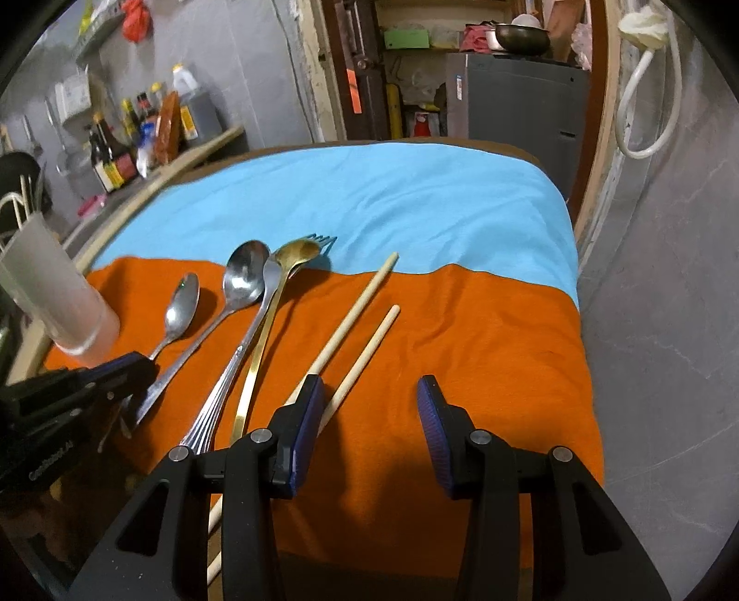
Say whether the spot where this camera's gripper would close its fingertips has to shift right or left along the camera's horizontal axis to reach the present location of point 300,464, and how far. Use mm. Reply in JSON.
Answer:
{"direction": "left", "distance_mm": 19}

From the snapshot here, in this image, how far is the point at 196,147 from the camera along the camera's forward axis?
545mm

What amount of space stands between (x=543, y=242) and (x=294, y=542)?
0.22 metres

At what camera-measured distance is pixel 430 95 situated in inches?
51.90

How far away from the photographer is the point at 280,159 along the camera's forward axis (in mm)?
252

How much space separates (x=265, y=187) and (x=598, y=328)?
0.98m

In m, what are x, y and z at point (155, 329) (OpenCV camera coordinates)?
(-0.154, 0.015, 0.164)

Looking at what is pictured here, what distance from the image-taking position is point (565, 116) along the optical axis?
2.071ft

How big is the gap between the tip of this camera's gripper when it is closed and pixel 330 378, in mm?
19

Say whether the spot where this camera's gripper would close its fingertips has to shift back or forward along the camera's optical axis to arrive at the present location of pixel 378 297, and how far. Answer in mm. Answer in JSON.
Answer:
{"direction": "forward", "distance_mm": 30}

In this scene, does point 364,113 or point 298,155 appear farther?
point 364,113

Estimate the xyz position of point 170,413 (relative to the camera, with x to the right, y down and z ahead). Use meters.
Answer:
(-0.109, 0.059, 0.122)

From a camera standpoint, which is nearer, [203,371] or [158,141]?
[203,371]

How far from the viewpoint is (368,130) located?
1.23 metres

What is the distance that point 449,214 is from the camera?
0.602ft

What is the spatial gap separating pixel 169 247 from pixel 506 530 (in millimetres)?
298

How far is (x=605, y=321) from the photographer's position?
648 mm

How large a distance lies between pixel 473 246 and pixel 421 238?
0.111 feet

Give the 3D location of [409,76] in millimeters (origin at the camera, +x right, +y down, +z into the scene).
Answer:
(262, -1404, 1281)

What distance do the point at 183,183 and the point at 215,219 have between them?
169 mm

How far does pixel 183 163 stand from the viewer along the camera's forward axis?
463mm

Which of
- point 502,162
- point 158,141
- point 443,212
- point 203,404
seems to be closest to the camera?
point 203,404

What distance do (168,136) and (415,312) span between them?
2.453 ft

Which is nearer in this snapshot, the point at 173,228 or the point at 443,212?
the point at 443,212

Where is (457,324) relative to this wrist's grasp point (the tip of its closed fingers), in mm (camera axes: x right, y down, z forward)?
(45, -28, 11)

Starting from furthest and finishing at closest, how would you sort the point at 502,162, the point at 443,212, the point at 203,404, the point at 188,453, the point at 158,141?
the point at 158,141, the point at 502,162, the point at 443,212, the point at 203,404, the point at 188,453

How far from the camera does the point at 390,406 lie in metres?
0.12
